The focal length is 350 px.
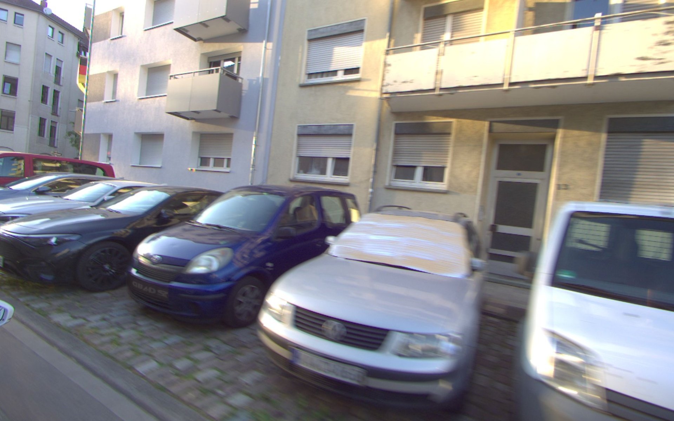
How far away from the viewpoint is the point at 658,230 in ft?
9.16

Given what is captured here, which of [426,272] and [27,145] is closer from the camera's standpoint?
[426,272]

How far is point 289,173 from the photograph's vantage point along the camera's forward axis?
35.0 feet

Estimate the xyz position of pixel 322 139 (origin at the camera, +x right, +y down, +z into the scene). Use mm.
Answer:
(-490, -2309, 10258)

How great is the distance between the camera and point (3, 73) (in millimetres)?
35821

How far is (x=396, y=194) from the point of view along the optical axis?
8.87m

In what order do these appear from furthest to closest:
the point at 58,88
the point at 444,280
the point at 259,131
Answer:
the point at 58,88 → the point at 259,131 → the point at 444,280

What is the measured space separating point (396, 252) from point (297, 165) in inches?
304

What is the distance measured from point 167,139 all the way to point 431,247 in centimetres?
1314

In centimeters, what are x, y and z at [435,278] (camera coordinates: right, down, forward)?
(84, 49, 301)

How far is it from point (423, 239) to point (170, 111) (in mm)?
11395

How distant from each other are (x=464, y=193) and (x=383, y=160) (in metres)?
2.25

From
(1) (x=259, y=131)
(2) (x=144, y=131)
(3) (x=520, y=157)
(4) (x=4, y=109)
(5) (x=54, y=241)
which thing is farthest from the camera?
(4) (x=4, y=109)

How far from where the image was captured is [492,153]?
824 centimetres

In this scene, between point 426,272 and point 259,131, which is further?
point 259,131

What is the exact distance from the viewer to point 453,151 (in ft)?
26.8

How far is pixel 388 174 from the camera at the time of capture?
9.02 meters

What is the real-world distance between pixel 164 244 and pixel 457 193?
6404mm

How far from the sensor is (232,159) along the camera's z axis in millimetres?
11743

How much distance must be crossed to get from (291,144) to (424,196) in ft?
14.8

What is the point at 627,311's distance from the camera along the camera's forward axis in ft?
7.40

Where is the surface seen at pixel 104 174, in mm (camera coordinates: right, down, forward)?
(-7737, -1464, 11464)
